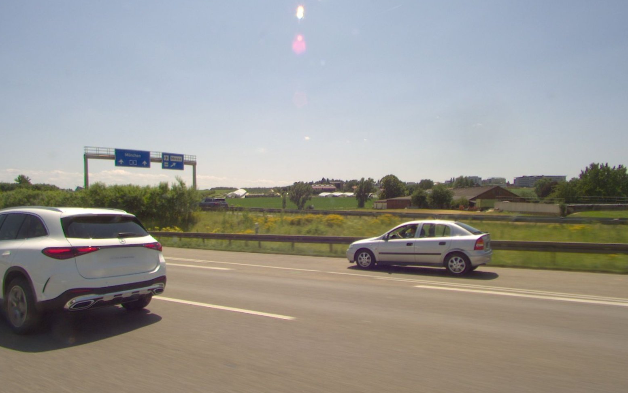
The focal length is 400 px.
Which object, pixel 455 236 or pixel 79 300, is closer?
pixel 79 300

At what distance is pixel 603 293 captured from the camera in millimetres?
8219

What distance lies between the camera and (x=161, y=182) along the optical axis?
107 feet

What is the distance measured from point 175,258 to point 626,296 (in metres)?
8.56

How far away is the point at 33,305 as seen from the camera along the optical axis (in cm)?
481

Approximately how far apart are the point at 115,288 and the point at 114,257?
34cm

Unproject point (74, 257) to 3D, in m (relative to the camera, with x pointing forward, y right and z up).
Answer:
(4.39, -2.73, -0.67)

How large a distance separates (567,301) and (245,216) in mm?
25106

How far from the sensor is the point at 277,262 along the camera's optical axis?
13.8m

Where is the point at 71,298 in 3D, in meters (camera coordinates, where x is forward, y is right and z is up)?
(4.25, -2.68, -1.08)

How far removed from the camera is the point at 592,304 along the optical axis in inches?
287

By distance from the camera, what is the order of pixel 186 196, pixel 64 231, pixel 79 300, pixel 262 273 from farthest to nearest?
1. pixel 186 196
2. pixel 262 273
3. pixel 64 231
4. pixel 79 300

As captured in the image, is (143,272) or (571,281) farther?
(571,281)

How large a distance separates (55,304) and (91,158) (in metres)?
59.1

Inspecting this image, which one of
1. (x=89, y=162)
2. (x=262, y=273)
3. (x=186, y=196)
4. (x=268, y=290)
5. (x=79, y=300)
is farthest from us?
(x=89, y=162)

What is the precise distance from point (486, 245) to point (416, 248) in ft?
5.75

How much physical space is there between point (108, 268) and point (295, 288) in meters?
4.87

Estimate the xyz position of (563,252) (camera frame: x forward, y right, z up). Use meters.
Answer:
(12.23, 7.50, -1.62)

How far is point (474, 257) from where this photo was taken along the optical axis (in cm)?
1032

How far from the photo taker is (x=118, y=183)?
35.2m

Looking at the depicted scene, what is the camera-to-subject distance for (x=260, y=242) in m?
21.5

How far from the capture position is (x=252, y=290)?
8298mm
